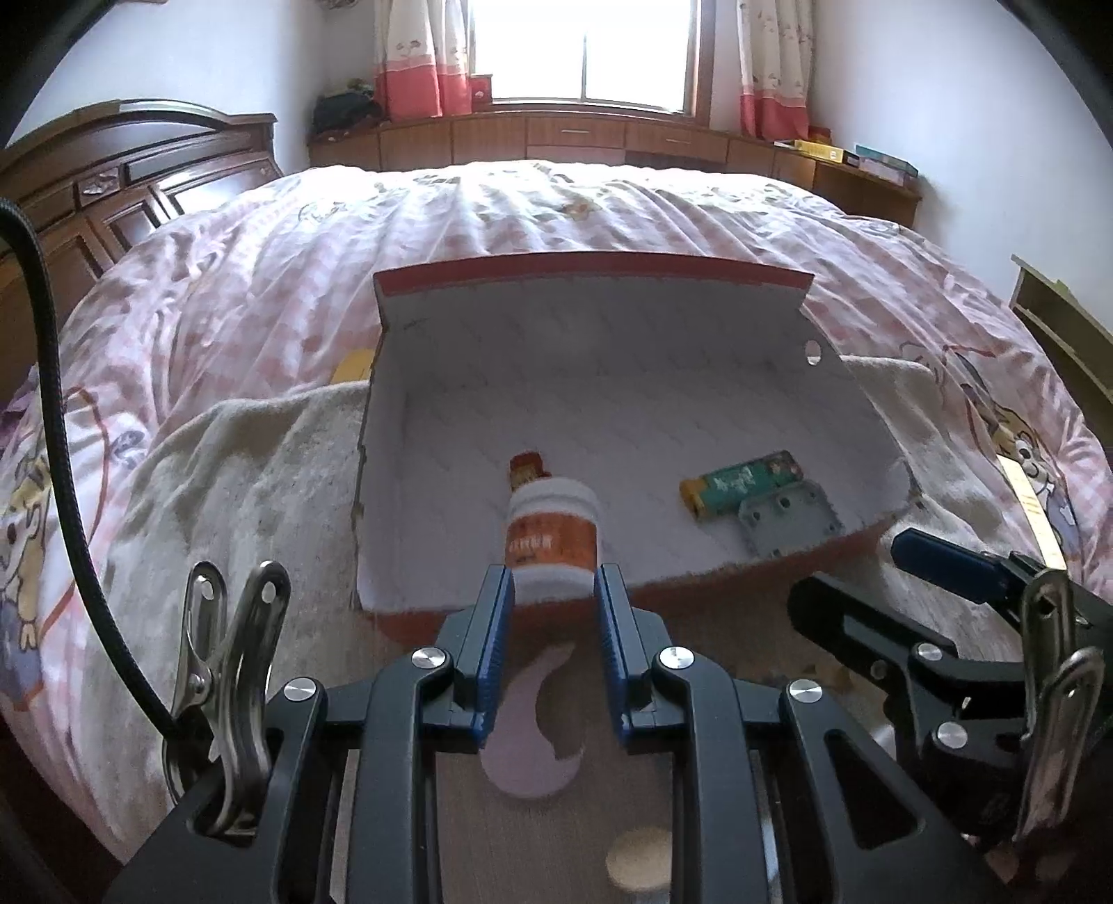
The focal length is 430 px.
the orange label longest dimension (centimeters) ... 4
range to the orange label (centimeters) ... 16
